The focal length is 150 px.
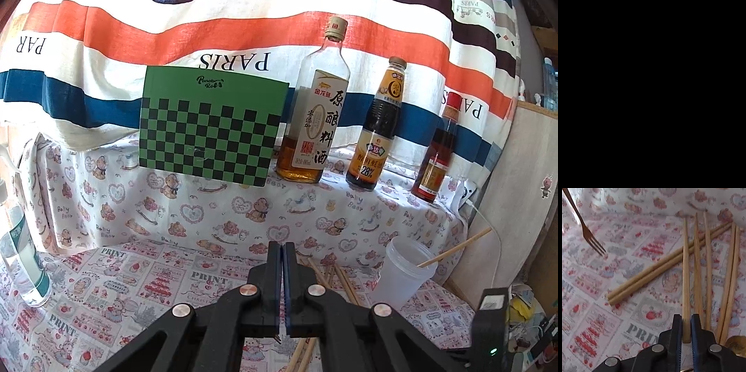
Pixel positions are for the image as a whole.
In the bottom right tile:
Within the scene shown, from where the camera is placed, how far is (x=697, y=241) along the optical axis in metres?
0.217

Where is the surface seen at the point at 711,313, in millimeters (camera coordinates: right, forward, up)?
(61, 152, -37)

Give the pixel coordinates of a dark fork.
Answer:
(587, 229)

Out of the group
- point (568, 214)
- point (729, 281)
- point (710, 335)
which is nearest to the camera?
point (710, 335)

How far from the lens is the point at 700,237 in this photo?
0.226 meters

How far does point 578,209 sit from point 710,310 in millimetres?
456

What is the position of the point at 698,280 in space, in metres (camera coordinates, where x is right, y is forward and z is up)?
(0.053, 0.177, 0.000)

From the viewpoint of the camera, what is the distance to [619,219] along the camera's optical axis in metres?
0.331

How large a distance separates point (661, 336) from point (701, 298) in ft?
0.279

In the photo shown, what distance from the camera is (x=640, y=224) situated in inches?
11.68

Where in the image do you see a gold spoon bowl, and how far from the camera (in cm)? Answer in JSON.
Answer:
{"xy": [740, 346], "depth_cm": 10.7}

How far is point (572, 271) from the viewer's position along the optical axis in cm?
24.8

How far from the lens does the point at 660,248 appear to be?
9.25 inches

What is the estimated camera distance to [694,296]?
0.549 feet

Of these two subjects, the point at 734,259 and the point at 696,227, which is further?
the point at 696,227

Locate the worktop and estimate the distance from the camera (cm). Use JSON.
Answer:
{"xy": [562, 310], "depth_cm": 19.9}

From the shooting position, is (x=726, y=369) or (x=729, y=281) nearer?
(x=726, y=369)

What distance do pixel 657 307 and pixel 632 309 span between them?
3.1cm

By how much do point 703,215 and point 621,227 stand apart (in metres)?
0.168

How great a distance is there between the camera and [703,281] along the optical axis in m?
0.180
